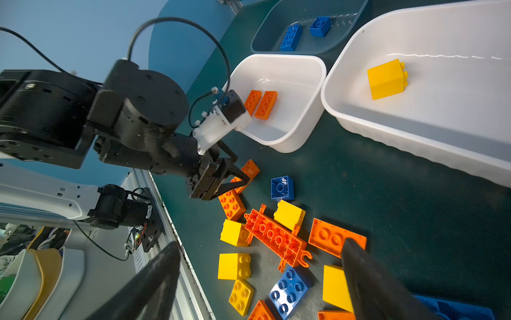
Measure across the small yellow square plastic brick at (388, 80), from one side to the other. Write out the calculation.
Physical size ≈ 4.4 cm
Edges: (383, 64), (392, 94)
Apparent size = √((392 - 383)² + (94 - 64)²) = 31 px
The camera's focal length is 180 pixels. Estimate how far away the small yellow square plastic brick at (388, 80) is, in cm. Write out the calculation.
Depth = focal length · physical size / apparent size = 180 · 4.4 / 31 = 25.5 cm
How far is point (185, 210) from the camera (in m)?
0.436
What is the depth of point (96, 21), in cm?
53.4
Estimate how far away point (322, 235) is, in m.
0.238
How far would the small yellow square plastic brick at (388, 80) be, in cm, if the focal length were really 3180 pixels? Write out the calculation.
Depth = focal length · physical size / apparent size = 3180 · 4.4 / 31 = 451.4 cm
